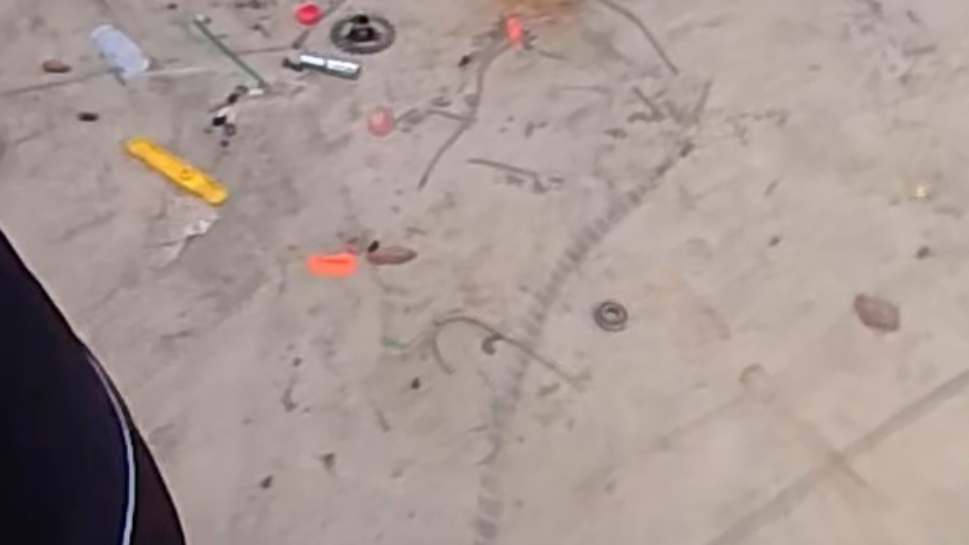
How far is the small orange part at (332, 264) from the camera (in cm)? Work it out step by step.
Edge pixels: (306, 267), (358, 263)
True size ≈ 5.9 cm
Size in the image = √((358 - 306)² + (267 - 263)²) = 52 px
Focal length ≈ 1060 px
Distance = focal length · true size / size in the image = 1060 · 5.9 / 52 = 120.3 cm
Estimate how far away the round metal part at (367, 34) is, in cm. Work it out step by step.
Edge pixels: (330, 34), (396, 35)
True size ≈ 8.8 cm
Size in the image = √((396 - 330)² + (35 - 34)²) = 66 px
Distance = focal length · true size / size in the image = 1060 · 8.8 / 66 = 141.3 cm
